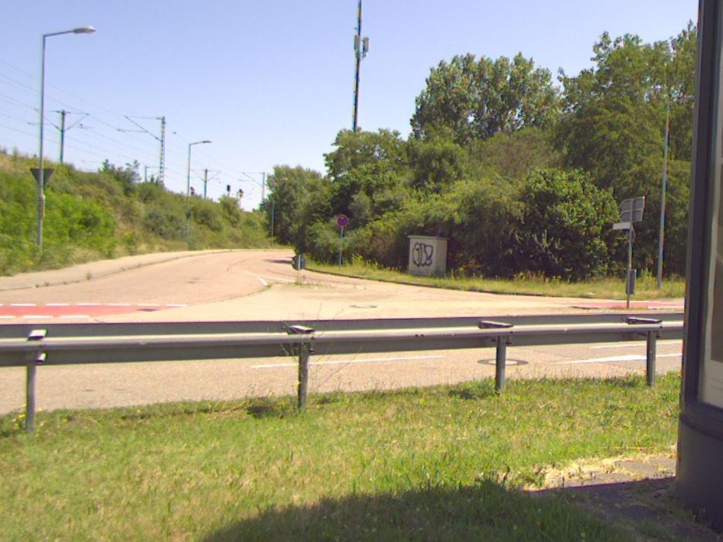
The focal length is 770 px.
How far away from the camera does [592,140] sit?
43904 mm

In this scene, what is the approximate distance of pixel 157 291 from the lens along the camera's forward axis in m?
24.3

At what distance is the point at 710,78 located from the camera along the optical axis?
3.68 m

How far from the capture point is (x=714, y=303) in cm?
362

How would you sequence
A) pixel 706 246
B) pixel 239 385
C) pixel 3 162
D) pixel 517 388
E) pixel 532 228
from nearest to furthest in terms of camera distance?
pixel 706 246 → pixel 517 388 → pixel 239 385 → pixel 532 228 → pixel 3 162

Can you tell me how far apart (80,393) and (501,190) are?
31234 mm

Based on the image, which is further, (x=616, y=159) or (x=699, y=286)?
(x=616, y=159)

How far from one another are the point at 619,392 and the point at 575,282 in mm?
27271

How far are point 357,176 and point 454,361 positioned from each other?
40.8m

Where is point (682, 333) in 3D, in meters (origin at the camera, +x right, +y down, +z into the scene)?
(1.67, 0.32, 3.80)

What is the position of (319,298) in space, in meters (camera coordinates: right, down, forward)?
(-1.15, 0.80, 23.19)

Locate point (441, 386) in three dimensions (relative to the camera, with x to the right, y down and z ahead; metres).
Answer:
(0.85, 1.16, 7.99)

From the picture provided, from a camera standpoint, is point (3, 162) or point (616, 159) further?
point (3, 162)

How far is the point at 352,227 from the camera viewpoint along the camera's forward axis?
1891 inches

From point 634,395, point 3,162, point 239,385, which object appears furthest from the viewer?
point 3,162

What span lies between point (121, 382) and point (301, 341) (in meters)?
3.62

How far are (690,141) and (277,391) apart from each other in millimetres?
5858

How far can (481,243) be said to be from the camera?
126 feet

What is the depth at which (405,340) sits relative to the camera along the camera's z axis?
751cm

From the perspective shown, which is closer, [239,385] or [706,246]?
[706,246]

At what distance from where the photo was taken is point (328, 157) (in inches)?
2401

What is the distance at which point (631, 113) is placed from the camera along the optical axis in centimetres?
4124

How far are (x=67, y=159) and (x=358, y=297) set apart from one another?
1803 inches
